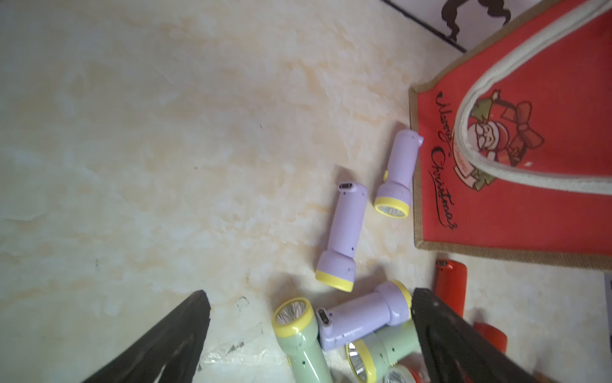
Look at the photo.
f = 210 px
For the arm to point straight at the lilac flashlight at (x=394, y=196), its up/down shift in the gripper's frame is 2.0 in down.
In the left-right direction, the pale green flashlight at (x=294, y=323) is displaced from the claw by 0.6 in left.
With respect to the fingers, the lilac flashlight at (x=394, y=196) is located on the right.
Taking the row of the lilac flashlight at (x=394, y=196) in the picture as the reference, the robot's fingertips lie below it.
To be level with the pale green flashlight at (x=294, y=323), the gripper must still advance 2.7 in.
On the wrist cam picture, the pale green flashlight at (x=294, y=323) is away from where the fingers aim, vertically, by 4.9 in down.
